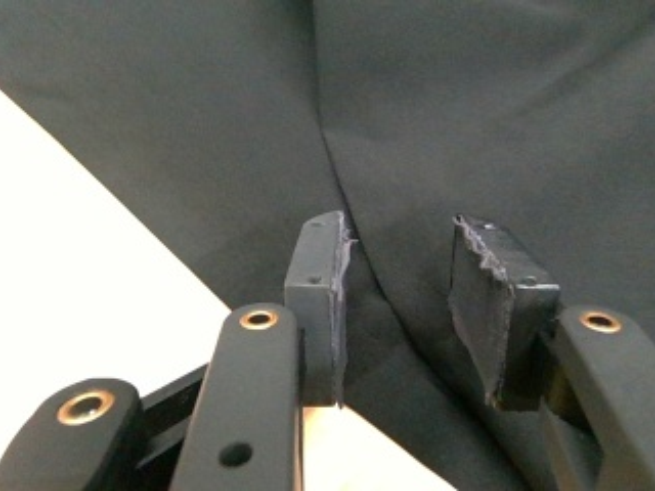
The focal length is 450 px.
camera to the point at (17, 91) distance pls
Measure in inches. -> ~6.0in
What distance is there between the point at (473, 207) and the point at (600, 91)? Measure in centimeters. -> ~8.2cm
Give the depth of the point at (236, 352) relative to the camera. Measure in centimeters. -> ~6.6cm
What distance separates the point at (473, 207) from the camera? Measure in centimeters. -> ~16.3cm
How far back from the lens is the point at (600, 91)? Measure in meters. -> ~0.181m
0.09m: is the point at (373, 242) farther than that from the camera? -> yes
